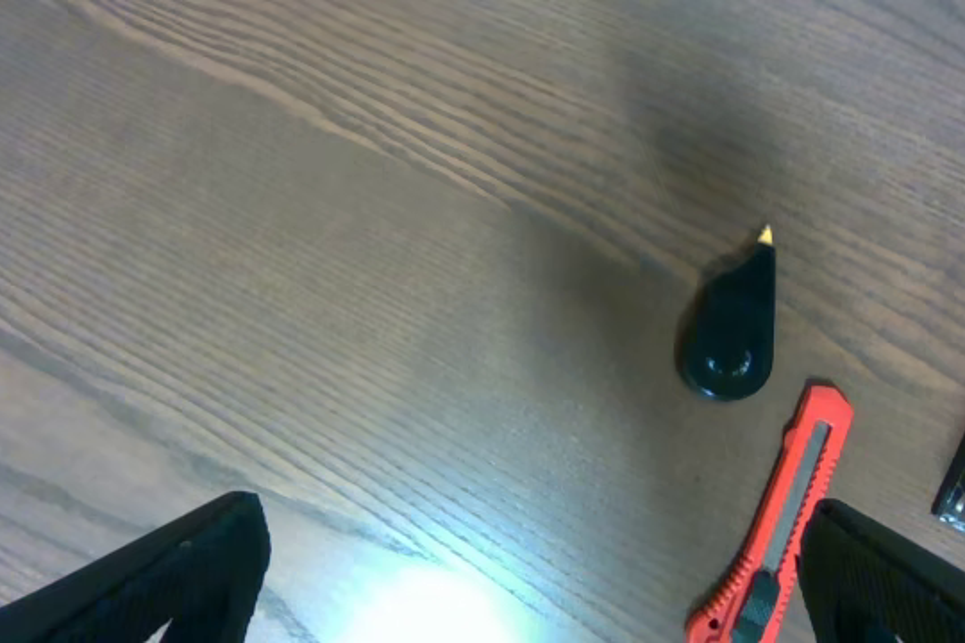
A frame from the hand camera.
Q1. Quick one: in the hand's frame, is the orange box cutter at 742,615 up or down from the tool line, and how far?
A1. 17.3 centimeters down

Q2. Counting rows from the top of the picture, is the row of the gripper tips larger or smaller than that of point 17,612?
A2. smaller

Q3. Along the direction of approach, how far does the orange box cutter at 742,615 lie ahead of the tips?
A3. 11.4 centimeters

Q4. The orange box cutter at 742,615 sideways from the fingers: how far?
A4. 10.2 centimeters to the right

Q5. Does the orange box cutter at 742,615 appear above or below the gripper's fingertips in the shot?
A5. below

